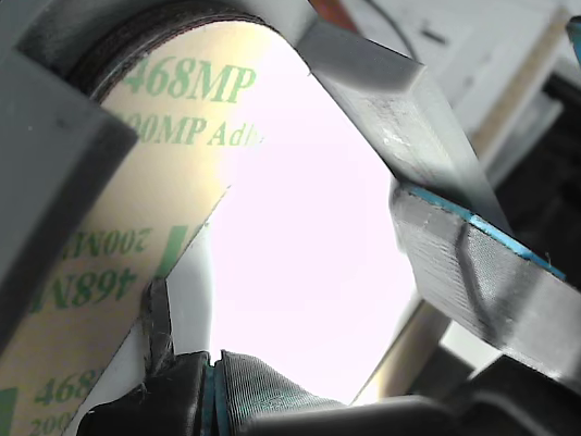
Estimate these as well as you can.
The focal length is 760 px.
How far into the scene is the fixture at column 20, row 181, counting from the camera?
0.071 m.
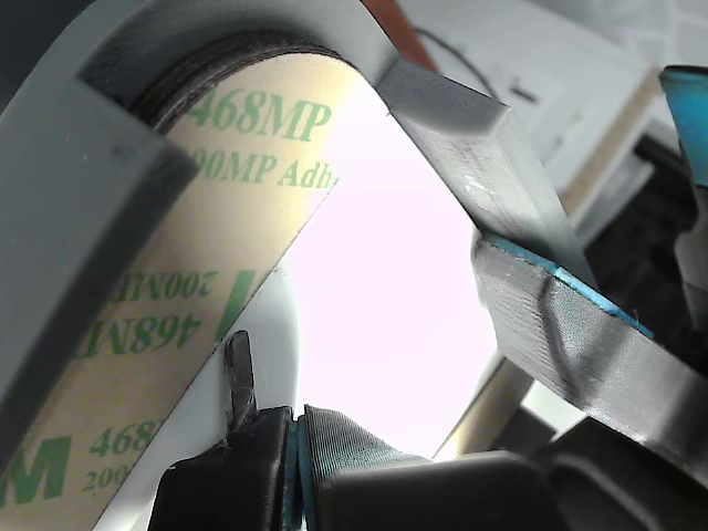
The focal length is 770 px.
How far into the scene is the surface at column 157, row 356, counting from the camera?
0.099 m.
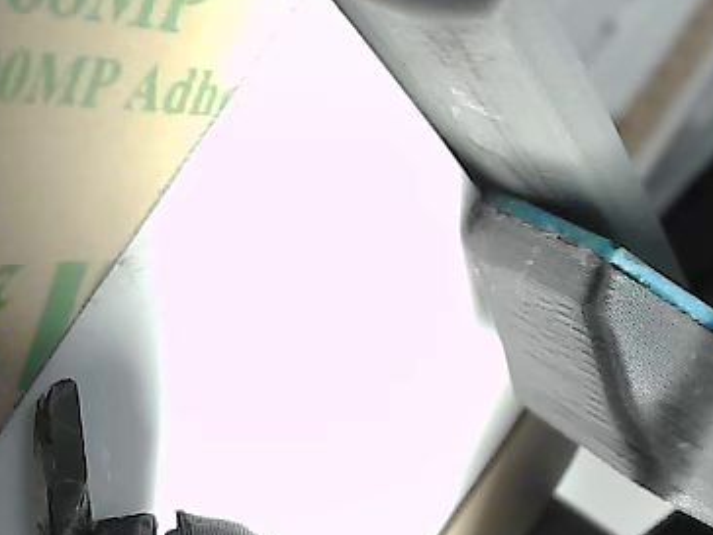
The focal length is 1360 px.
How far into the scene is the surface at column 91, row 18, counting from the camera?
0.092 m.
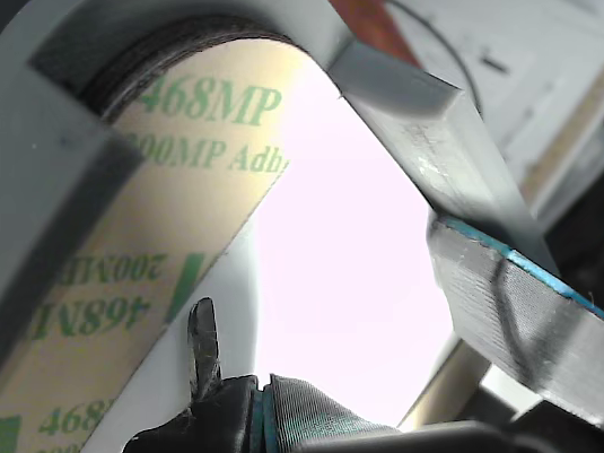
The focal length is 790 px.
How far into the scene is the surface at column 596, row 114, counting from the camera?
1.803 m.
